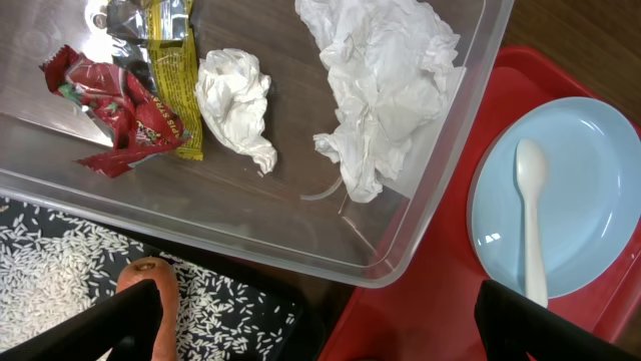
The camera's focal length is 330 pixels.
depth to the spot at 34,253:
22.9 cm.
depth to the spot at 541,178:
29.1 cm.
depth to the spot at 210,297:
25.9 cm.
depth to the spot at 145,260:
22.6 cm.
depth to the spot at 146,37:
17.6 cm.
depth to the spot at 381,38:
22.2 cm.
